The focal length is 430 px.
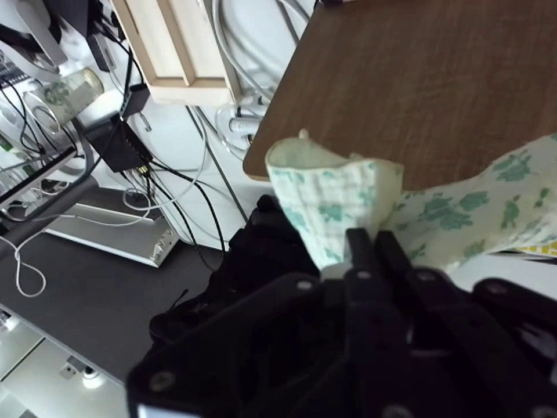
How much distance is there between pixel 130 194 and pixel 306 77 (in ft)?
3.136

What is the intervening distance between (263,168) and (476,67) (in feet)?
0.675

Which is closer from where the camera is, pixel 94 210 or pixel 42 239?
pixel 94 210

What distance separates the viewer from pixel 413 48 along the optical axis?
0.387m

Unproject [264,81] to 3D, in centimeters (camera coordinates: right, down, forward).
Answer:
(-2.1, -20.2, 67.8)

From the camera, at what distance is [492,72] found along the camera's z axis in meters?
0.330

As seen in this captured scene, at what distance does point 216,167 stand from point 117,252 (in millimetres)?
587

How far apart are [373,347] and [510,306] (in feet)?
0.159

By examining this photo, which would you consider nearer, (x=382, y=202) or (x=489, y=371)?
(x=489, y=371)

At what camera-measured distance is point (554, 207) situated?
6.99 inches

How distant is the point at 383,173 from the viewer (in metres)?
0.161

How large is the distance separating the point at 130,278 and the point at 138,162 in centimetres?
40.6

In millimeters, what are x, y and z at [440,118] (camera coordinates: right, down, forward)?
(130, -73, 336)

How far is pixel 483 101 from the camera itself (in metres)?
0.323

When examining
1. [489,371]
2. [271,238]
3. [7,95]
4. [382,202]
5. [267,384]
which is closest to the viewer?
[489,371]

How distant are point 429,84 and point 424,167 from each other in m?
0.083

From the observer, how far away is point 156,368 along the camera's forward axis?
0.088 metres

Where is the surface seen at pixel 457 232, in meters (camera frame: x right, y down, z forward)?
(0.073, 0.010, 0.172)

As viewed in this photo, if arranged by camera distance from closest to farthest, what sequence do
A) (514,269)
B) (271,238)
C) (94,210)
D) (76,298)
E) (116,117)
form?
(514,269), (271,238), (116,117), (76,298), (94,210)

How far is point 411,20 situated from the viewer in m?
0.405

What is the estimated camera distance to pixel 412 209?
0.608ft

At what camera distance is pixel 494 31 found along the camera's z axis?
347 millimetres

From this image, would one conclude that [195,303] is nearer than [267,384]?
No
